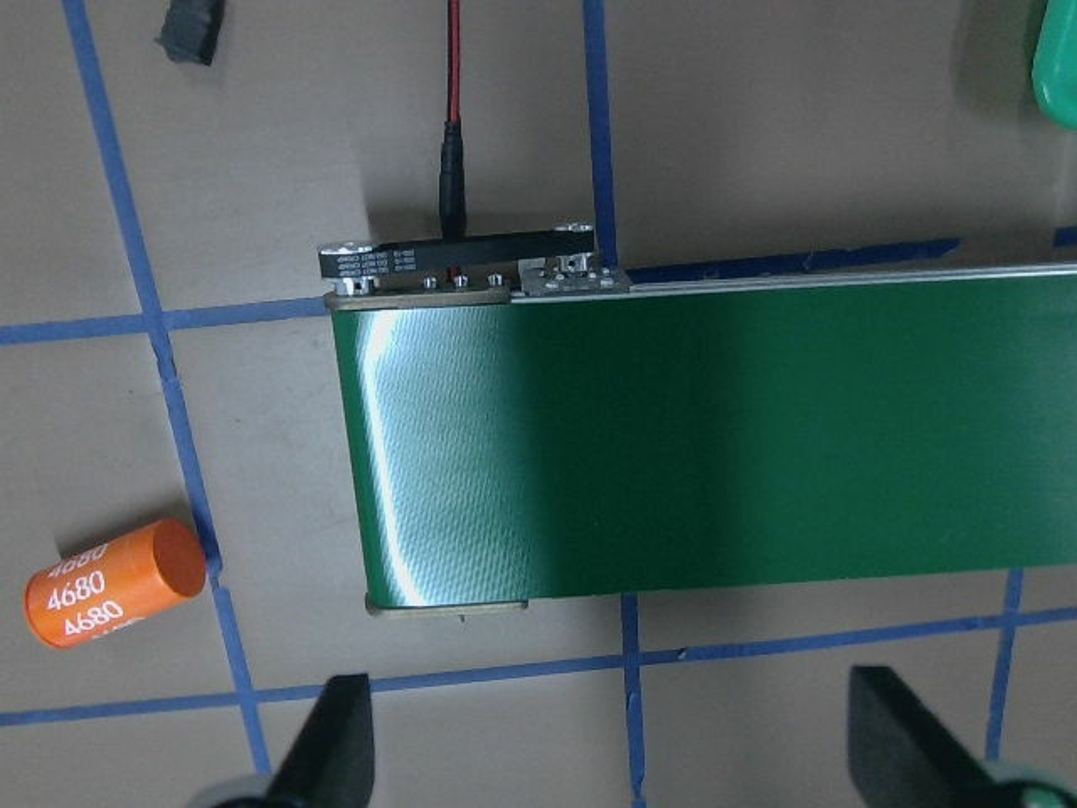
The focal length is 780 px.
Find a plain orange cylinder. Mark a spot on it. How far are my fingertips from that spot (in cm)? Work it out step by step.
Where the fingertips would meet: at (603, 687), depth ≈ 16.0 cm
Plain orange cylinder: at (147, 571), depth ≈ 41.2 cm
Ahead = object depth - fingertip depth = 41.2 - 16.0 = 25.2 cm
Right of the fingertips ≈ -22.2 cm
Down from the fingertips ≈ 2.9 cm
Total distance = sqrt(ahead^2 + right^2 + down^2) = sqrt(25.2^2 + (-22.2)^2 + 2.9^2) = 33.7 cm
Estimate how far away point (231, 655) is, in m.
0.479
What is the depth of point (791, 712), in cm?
47.3
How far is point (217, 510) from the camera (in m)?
0.455
